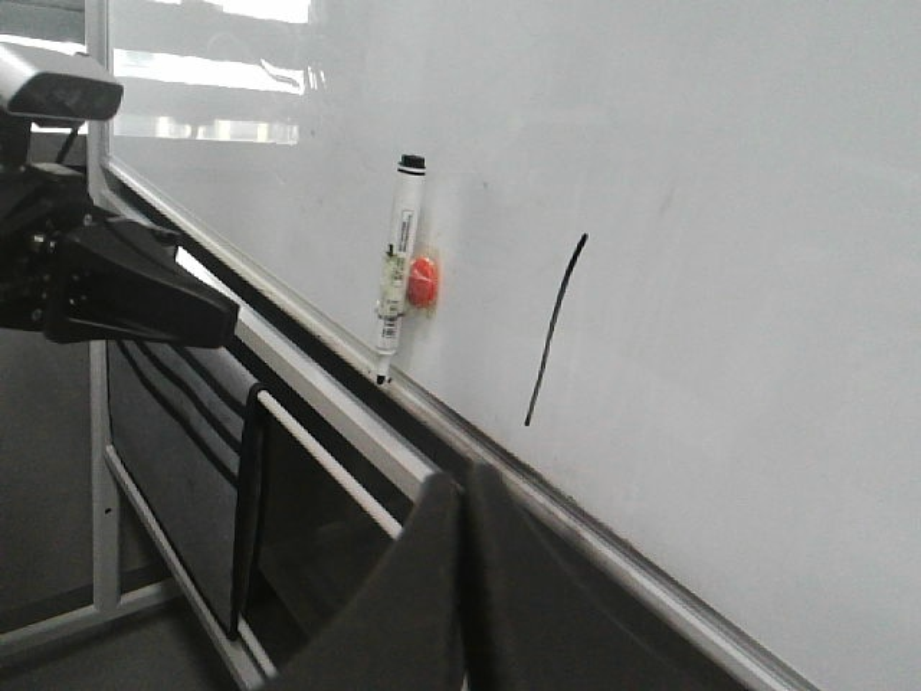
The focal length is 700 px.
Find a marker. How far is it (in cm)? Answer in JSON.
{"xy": [410, 172], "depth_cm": 37.3}
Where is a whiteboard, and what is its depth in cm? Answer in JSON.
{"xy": [727, 411], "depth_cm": 27.5}
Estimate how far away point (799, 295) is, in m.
0.249
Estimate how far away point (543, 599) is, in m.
0.075
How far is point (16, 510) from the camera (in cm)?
101.9
